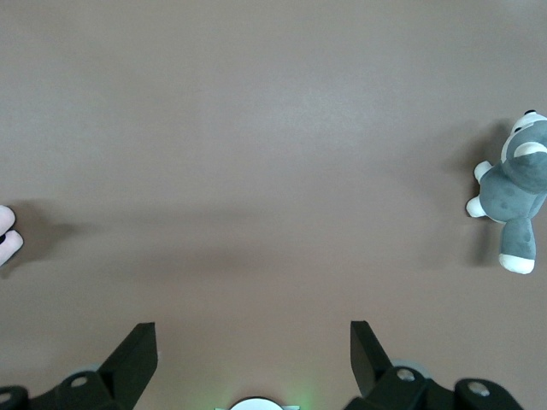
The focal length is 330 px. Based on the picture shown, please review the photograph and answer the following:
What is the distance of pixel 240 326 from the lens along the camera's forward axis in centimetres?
68.7

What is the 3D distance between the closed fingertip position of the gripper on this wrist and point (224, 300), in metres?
0.54

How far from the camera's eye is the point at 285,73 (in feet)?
2.01

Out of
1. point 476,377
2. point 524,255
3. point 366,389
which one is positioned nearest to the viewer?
point 366,389

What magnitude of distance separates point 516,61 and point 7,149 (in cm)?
97.4

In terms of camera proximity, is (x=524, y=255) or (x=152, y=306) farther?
(x=152, y=306)

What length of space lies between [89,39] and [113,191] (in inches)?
10.91

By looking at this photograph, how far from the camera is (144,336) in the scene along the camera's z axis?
13.8cm

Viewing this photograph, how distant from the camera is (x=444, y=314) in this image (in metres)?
0.70

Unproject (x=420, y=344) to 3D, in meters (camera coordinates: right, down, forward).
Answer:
(0.310, 0.297, 0.705)

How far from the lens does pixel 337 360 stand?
0.70 m

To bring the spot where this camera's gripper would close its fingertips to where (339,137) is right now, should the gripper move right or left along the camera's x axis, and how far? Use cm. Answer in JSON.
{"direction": "right", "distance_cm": 13.4}

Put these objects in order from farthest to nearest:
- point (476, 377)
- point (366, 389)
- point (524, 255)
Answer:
point (476, 377)
point (524, 255)
point (366, 389)

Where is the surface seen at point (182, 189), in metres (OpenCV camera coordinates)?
(-0.180, -0.033, 0.639)

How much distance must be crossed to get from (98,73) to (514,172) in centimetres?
74.3

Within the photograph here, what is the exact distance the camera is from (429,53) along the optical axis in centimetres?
61.4

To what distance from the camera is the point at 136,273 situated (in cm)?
66.2

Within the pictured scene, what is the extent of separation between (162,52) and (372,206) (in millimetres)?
489

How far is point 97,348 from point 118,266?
0.19m

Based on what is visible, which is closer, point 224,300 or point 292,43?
point 292,43

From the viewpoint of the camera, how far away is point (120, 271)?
2.163ft

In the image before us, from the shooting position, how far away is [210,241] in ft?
2.15

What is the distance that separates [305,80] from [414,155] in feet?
0.84

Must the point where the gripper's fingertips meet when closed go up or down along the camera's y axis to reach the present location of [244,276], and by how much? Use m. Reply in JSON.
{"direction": "down", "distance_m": 0.082}

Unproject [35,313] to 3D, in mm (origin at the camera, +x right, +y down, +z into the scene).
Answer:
(-489, 219, 666)

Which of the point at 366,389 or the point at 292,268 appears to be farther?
the point at 292,268

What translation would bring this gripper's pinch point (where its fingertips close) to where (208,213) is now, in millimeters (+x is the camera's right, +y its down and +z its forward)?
(-119, -45, 484)
